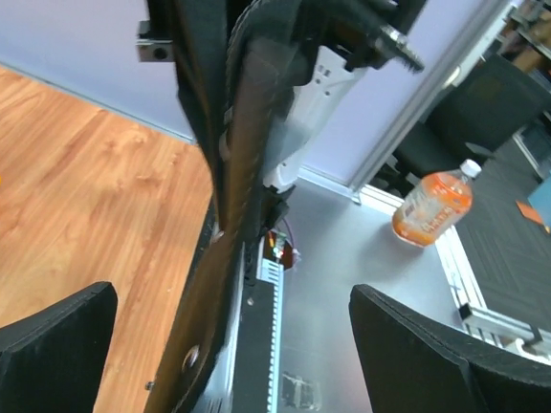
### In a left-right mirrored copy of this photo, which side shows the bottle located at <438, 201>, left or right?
left

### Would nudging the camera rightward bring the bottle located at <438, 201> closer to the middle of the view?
yes

